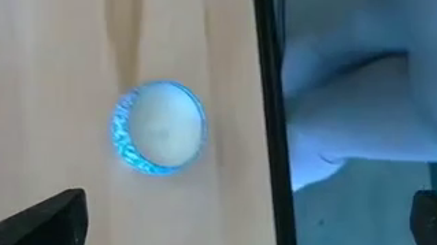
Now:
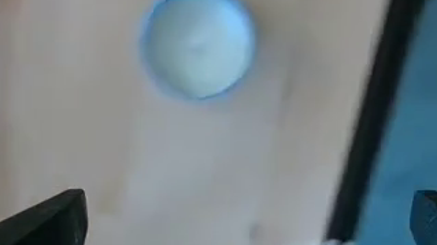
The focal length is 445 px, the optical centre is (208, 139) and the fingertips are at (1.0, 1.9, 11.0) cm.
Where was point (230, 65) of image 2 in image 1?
[189, 140]
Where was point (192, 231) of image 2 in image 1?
out of view
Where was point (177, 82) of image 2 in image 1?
[155, 159]
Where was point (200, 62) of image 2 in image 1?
[166, 141]
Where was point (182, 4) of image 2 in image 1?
[147, 97]
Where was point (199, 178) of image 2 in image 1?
out of view
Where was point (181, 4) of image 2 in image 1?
[146, 97]
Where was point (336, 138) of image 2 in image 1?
[264, 194]
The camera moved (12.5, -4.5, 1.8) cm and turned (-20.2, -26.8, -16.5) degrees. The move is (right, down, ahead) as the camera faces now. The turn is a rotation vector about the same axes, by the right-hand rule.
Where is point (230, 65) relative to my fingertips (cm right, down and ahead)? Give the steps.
Same point in image 1: (189, 140)
Lens distortion: small
Corrected for the turn = (189, 140) rotated by (20.2, 26.8, 16.5) degrees = (442, -5)
Shift in x = 442 - 230 = 212 px
Pixels from centre = 442 - 208 = 234 px
Depth = (focal length * move right - pixels from centre * move ahead) / shift = (445 * 12.5 - 234 * 1.8) / 212 = (5562.5 - 421.2) / 212 = 5141.3 / 212 = 24.3 cm
Right of the camera = (x - centre x) * depth / focal length = (230 - 208) * 24.3 / 445 = 1.2 cm
Down from the camera = (y - centre y) * depth / focal length = (65 - 139) * 24.3 / 445 = -4.0 cm
Offset = (right, down, depth) - fingertips = (1.2, -4.0, 24.3) - (1.0, 1.9, 11.0) = (0.2, -5.9, 13.3) cm
Would closing now pinch that exact spot? no
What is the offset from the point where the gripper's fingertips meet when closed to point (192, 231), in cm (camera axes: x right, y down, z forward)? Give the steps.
Same point in image 1: out of view, so can't triangulate
Depth ~ 30.3 cm
Right of the camera = (x - centre x) * depth / focal length = (192 - 208) * 30.3 / 445 = -1.1 cm
Down from the camera = (y - centre y) * depth / focal length = (231 - 139) * 30.3 / 445 = 6.3 cm
Offset = (right, down, depth) - fingertips = (-1.1, 6.3, 30.3) - (1.0, 1.9, 11.0) = (-2.1, 4.4, 19.3) cm
Would closing now pinch that exact spot? no
